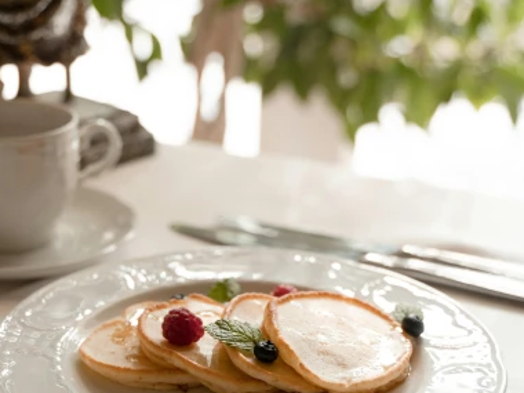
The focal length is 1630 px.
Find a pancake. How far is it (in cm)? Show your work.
Location: (338, 342)
Edges: (265, 313), (408, 368)
Size in the image = √((408 - 265)² + (368 - 313)²) = 153 px
True size ≈ 7.5 cm
Distance = focal length × true size / size in the image = 1630 × 7.5 / 153 = 79.9 cm
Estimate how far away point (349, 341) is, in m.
0.80
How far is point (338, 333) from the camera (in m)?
0.81
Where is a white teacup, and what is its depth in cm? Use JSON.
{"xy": [13, 168], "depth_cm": 93.3}
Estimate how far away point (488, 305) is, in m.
0.92
